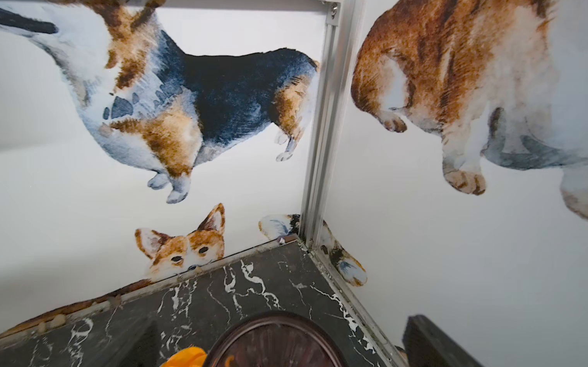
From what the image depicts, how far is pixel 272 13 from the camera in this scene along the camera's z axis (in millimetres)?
332

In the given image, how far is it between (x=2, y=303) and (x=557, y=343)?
66.3 cm

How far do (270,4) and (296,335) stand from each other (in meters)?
0.344

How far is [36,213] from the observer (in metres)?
0.318

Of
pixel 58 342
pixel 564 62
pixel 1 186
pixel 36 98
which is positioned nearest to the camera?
pixel 564 62

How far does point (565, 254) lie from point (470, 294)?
105 millimetres

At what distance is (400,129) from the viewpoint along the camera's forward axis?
0.344 meters

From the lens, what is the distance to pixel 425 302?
1.213 ft

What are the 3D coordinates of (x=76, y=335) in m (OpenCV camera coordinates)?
(-0.314, 0.204, 0.361)

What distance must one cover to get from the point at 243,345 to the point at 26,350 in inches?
15.09

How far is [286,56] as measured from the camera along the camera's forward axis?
37.1 centimetres

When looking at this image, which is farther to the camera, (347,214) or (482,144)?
(347,214)

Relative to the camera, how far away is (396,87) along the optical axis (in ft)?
1.102

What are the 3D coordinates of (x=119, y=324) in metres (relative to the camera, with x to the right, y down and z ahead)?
(-0.262, 0.197, 0.379)

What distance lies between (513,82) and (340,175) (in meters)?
0.265

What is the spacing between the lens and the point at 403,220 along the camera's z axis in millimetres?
371

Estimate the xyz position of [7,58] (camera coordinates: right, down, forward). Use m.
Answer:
(-0.278, -0.114, 0.239)

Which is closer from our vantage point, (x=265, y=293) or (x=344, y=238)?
(x=265, y=293)

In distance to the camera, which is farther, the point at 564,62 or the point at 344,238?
the point at 344,238

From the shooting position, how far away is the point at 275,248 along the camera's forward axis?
1.701 feet

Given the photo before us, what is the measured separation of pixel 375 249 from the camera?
43.4cm

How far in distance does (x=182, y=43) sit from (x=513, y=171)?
372 millimetres

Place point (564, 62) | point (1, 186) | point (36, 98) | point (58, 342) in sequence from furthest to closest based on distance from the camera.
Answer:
1. point (58, 342)
2. point (1, 186)
3. point (36, 98)
4. point (564, 62)
